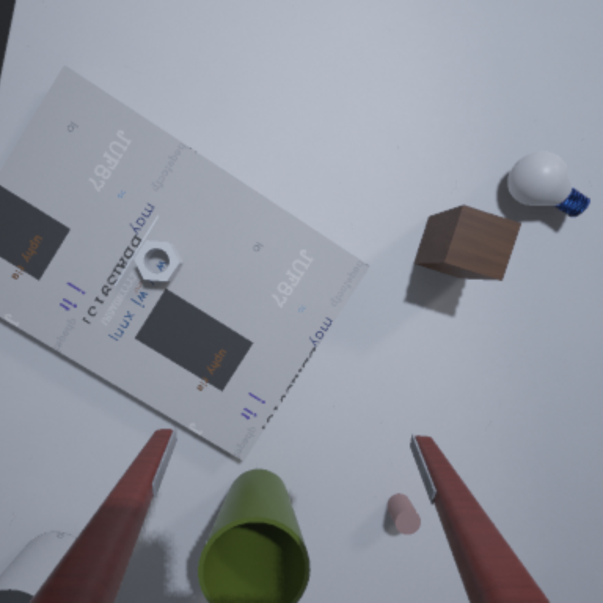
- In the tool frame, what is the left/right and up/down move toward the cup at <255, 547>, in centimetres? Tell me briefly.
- Approximately 2.7 cm to the left and 17.9 cm down.
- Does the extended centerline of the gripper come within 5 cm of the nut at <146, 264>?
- nope
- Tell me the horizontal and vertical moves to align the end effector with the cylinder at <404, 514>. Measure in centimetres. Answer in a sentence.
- The offset is 8.2 cm to the right and 16.3 cm down.
